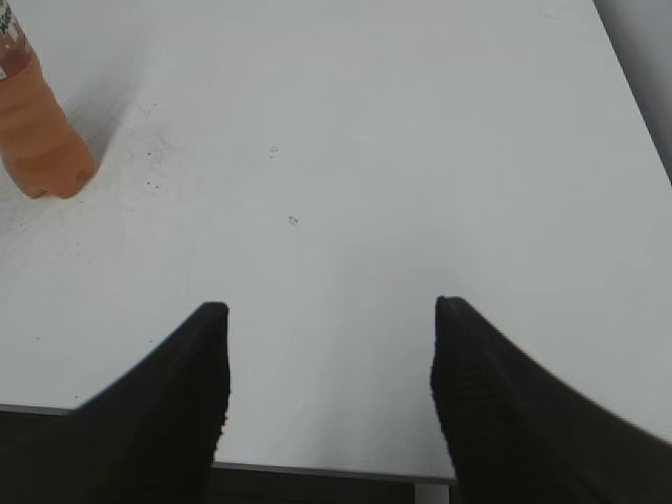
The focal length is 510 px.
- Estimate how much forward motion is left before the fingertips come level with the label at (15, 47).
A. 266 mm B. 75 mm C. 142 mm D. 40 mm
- A. 266 mm
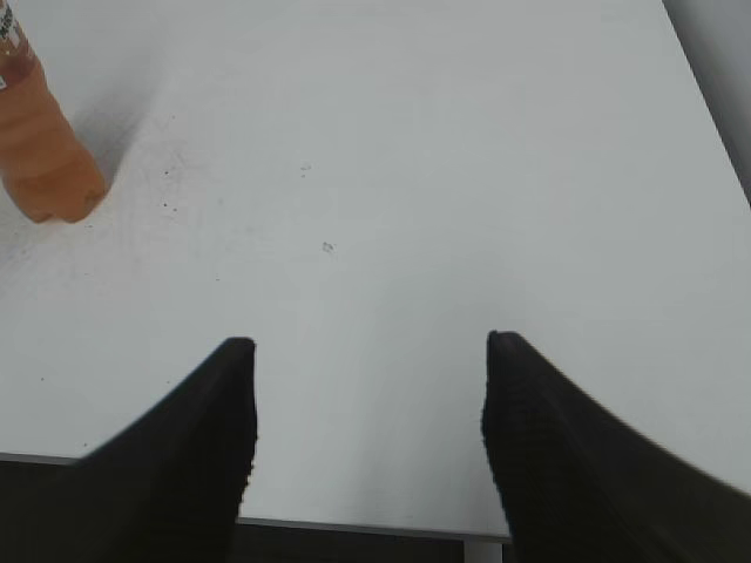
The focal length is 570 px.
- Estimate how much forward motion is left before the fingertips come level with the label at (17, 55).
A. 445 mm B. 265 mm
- B. 265 mm
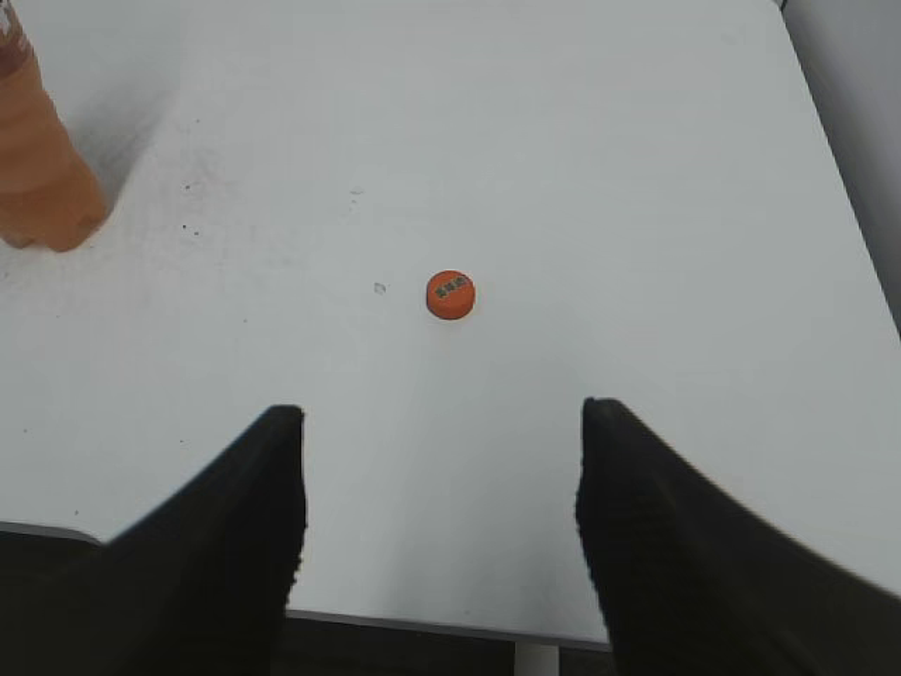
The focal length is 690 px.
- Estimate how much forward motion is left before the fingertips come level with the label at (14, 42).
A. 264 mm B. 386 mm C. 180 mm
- A. 264 mm
